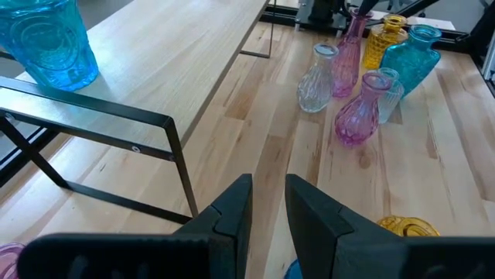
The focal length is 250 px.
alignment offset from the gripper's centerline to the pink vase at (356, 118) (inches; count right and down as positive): 5.7, 1.5
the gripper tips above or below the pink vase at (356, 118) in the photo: below
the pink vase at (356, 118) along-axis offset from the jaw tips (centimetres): 25.5
